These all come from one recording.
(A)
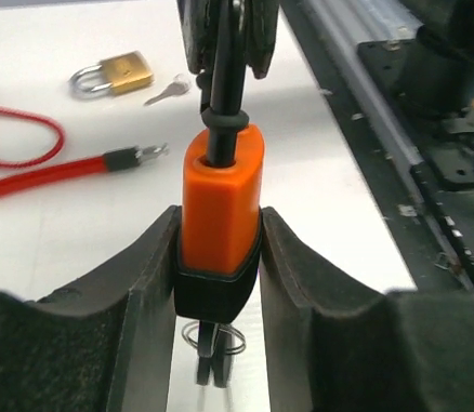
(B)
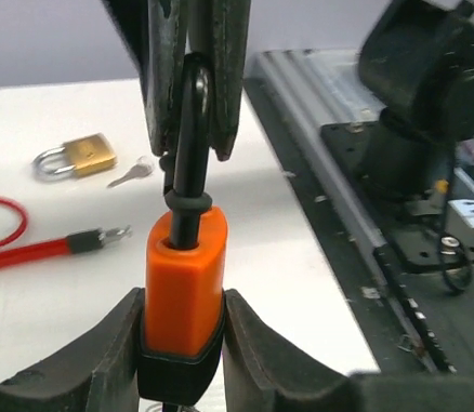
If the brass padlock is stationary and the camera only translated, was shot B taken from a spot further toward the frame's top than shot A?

yes

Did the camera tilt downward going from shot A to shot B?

no

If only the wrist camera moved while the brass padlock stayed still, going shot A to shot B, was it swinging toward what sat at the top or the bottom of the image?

the top

